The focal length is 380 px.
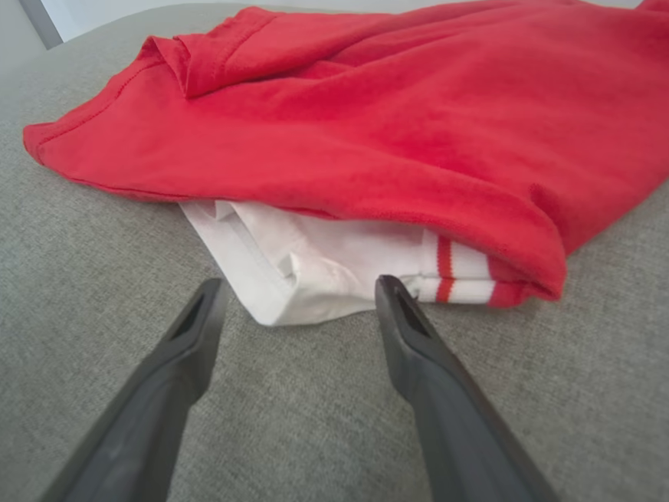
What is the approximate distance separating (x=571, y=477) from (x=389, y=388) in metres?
0.04

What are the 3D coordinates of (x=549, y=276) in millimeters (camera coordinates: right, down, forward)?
(57, 7, 102)

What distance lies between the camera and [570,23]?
0.554ft

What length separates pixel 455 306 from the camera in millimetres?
118

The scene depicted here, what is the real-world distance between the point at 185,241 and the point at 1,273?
9.3 centimetres

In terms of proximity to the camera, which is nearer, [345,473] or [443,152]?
[345,473]

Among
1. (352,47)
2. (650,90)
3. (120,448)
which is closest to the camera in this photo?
(120,448)

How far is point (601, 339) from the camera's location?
10.3cm

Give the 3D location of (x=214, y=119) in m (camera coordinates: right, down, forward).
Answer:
(-0.061, -0.066, 0.192)

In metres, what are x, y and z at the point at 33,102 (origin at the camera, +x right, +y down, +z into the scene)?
(-0.226, -0.112, 0.273)

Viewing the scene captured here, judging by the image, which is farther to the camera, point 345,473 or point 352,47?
point 352,47

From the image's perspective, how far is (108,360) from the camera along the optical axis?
0.405ft

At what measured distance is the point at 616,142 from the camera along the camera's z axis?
5.43 inches

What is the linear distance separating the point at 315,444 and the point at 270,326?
0.129 ft

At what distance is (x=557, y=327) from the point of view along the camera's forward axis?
0.11 metres

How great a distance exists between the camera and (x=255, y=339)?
118 mm

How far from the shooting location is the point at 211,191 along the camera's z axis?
0.14m

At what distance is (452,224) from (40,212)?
19.4 centimetres

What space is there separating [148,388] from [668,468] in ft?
0.37

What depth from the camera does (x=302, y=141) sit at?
0.508 feet

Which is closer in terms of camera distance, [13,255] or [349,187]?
[349,187]

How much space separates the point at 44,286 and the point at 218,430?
0.11 m

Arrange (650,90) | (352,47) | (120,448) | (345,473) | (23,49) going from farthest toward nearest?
(23,49) > (352,47) > (650,90) > (345,473) > (120,448)
